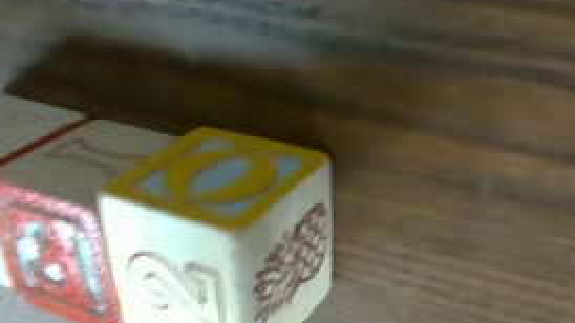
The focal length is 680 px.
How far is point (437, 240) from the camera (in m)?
0.123
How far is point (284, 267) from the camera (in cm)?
11.8
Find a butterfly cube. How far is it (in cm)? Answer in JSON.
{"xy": [217, 212], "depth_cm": 10.8}
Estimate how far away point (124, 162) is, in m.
0.131
